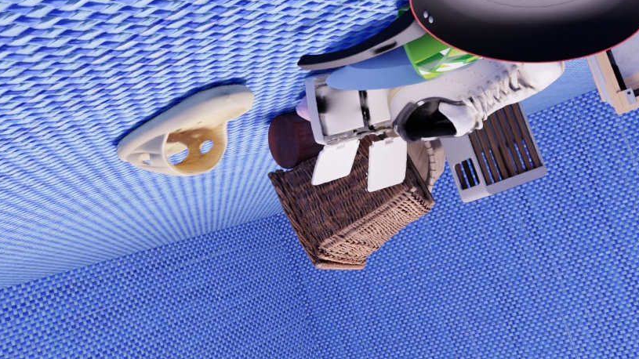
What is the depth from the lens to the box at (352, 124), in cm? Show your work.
Opposite edges: (326, 73), (326, 183)
Actual size across the view ≈ 15.1 cm
Size in the image = 183 − 73 = 110 px
Focal length ≈ 720 px
Depth = focal length × actual size ÷ size in the image = 720 × 15.1 ÷ 110 = 98.8 cm
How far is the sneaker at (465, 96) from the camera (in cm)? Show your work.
Opposite edges: (393, 125), (564, 64)
Actual size across the view ≈ 23.2 cm
Size in the image = √((564 − 393)² + (125 − 64)²) = 182 px
Depth = focal length × actual size ÷ size in the image = 720 × 23.2 ÷ 182 = 91.8 cm
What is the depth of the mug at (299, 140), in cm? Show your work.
Opposite edges: (279, 114), (303, 162)
Actual size across the view ≈ 8.6 cm
Size in the image = √((303 − 279)² + (162 − 114)²) = 54 px
Depth = focal length × actual size ÷ size in the image = 720 × 8.6 ÷ 54 = 114.7 cm
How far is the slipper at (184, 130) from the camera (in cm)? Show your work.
Opposite edges: (122, 160), (247, 87)
Actual size across the view ≈ 18.3 cm
Size in the image = √((247 − 122)² + (160 − 87)²) = 145 px
Depth = focal length × actual size ÷ size in the image = 720 × 18.3 ÷ 145 = 90.9 cm
